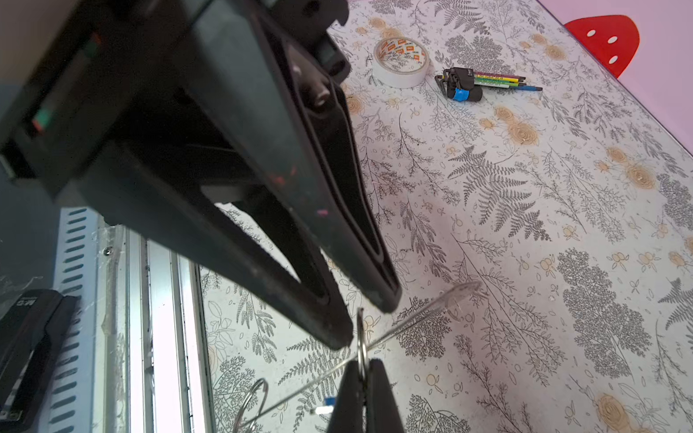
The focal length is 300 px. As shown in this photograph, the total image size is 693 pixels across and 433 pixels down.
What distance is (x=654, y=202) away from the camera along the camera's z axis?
0.38 m

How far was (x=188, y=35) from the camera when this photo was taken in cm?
6.5

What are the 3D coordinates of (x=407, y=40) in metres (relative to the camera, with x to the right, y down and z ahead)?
(0.104, -0.276, 0.487)

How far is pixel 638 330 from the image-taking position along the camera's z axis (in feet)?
1.02

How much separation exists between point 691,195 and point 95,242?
0.76 m

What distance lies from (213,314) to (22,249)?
217 mm

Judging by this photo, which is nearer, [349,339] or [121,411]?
[349,339]

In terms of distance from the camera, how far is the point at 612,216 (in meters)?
0.37

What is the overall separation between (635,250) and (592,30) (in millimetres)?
433

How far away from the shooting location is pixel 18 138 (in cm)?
8.3

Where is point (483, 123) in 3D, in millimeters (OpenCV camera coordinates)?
(209, -133, 438)

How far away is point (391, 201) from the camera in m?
0.38

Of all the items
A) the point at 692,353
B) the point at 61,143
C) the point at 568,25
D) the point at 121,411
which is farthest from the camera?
the point at 568,25

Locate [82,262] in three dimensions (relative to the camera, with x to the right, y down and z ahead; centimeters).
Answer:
(-27.7, 4.5, 33.5)

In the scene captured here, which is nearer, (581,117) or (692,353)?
(692,353)

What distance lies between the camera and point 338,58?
11.5 centimetres

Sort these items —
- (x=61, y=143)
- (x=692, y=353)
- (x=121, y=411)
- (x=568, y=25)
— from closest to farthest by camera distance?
(x=61, y=143)
(x=121, y=411)
(x=692, y=353)
(x=568, y=25)

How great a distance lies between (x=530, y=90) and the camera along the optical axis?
471 mm

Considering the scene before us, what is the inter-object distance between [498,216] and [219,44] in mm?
378

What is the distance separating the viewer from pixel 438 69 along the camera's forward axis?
48.8 cm

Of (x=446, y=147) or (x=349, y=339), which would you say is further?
(x=446, y=147)

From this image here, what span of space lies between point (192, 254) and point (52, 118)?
0.151ft

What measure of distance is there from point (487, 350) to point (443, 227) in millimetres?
133
